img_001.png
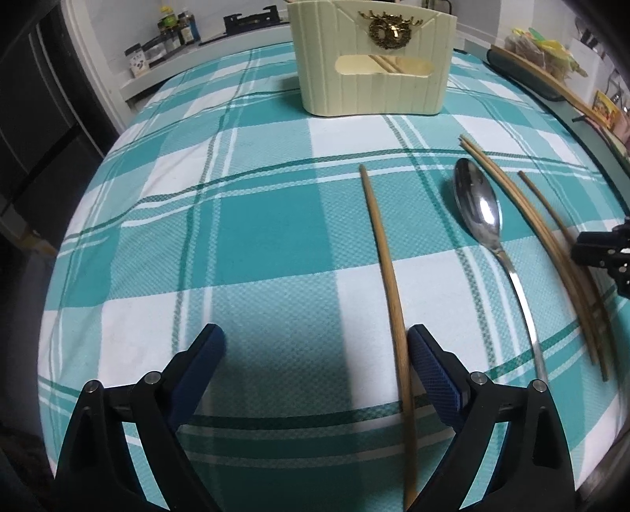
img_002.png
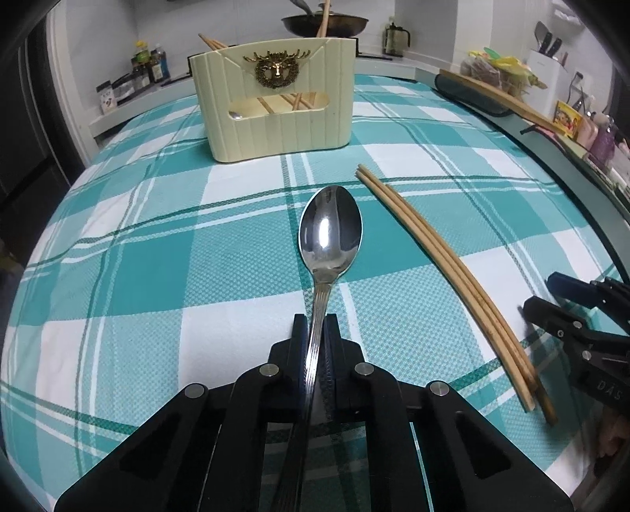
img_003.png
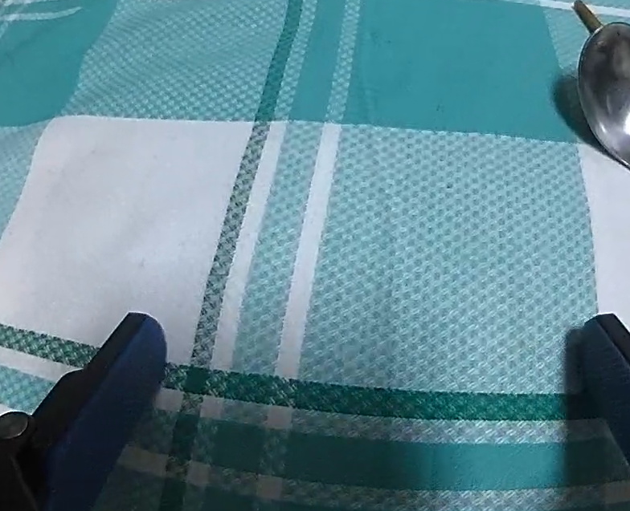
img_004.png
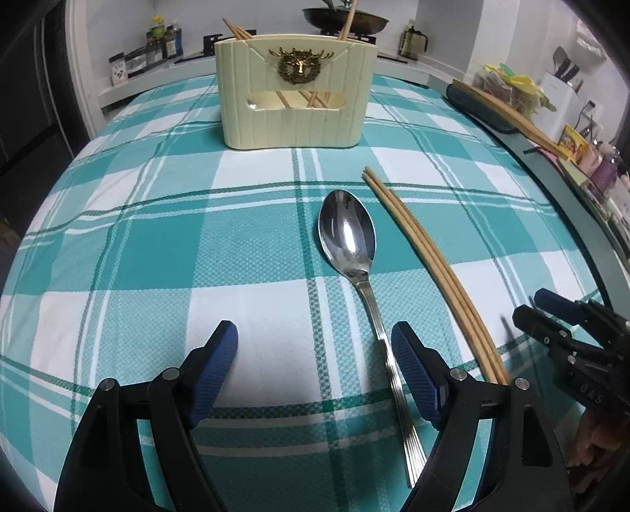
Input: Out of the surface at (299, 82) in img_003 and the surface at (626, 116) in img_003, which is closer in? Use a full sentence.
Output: Depth-wise, of the surface at (299, 82) in img_003 and the surface at (626, 116) in img_003, the nearer is the surface at (626, 116) in img_003.
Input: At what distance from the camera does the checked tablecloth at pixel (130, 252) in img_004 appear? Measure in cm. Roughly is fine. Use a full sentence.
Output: The checked tablecloth at pixel (130, 252) in img_004 appears at a camera distance of 16 centimeters.
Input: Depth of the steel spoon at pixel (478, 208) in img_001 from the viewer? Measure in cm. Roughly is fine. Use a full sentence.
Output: Measured from the camera, the steel spoon at pixel (478, 208) in img_001 is 13 centimeters away.
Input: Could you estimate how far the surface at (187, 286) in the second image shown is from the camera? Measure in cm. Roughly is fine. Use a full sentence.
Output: The distance from the camera to the surface at (187, 286) in the second image shown comes out to 14 centimeters.
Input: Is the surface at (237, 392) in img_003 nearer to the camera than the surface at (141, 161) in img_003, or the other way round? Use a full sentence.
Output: In the depth comparison of the surface at (141, 161) in img_003 and the surface at (237, 392) in img_003, the closer one is the surface at (237, 392) in img_003.
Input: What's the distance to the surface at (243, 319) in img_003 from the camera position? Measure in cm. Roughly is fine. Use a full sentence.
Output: The scene depth at the surface at (243, 319) in img_003 is 12 centimeters.
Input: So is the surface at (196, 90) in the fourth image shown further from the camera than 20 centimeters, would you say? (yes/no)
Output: yes
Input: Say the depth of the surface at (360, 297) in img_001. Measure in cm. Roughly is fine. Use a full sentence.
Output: The surface at (360, 297) in img_001 is at a depth of 13 centimeters.
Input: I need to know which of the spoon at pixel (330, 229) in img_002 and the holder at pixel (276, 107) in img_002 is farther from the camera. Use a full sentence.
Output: Of the two, the spoon at pixel (330, 229) in img_002 and the holder at pixel (276, 107) in img_002, the farther is the holder.
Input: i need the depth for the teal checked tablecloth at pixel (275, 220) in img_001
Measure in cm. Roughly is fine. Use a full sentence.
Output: The range from the camera to the teal checked tablecloth at pixel (275, 220) in img_001 is 16 centimeters.
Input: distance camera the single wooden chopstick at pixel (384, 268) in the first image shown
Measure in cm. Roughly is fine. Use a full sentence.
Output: The single wooden chopstick at pixel (384, 268) in the first image shown lies at roughly 13 centimeters from the camera.
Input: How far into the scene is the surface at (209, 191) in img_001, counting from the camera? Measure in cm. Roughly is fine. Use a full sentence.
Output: Looking through the camera, the surface at (209, 191) in img_001 is about 18 centimeters away.
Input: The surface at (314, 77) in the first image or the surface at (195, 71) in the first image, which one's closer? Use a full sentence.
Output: Of the surface at (195, 71) in the first image and the surface at (314, 77) in the first image, the one in front from the camera's view is the surface at (314, 77) in the first image.
